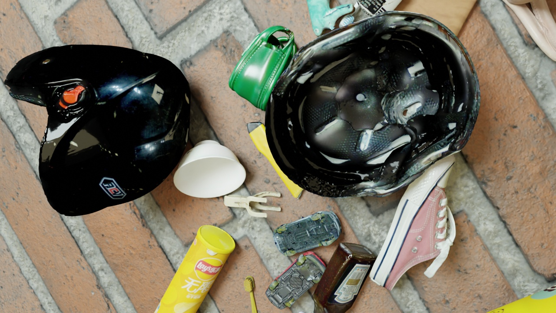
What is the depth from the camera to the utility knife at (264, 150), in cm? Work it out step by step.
Opposite edges: (251, 122), (297, 198)
Physical size across the line of sight ~ 15.2 cm
Size in pixels = sqrt((297 - 251)**2 + (198 - 122)**2) = 89 px
Focal length ~ 400 px
Depth = focal length * physical size / size in pixels = 400 * 15.2 / 89 = 68.3 cm
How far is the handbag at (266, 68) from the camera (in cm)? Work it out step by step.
Opposite edges: (282, 26), (244, 98)
Physical size across the line of sight ~ 12.5 cm
Size in pixels = sqrt((282 - 244)**2 + (98 - 26)**2) = 81 px
Depth = focal length * physical size / size in pixels = 400 * 12.5 / 81 = 61.7 cm
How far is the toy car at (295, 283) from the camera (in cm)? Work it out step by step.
Opposite edges: (271, 303), (319, 258)
Physical size across the line of sight ~ 11.3 cm
Size in pixels = sqrt((319 - 271)**2 + (303 - 258)**2) = 66 px
Depth = focal length * physical size / size in pixels = 400 * 11.3 / 66 = 68.5 cm
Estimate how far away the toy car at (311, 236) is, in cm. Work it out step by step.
Opposite edges: (275, 244), (340, 222)
Physical size across the line of sight ~ 11.5 cm
Size in pixels = sqrt((340 - 275)**2 + (244 - 222)**2) = 69 px
Depth = focal length * physical size / size in pixels = 400 * 11.5 / 69 = 66.7 cm
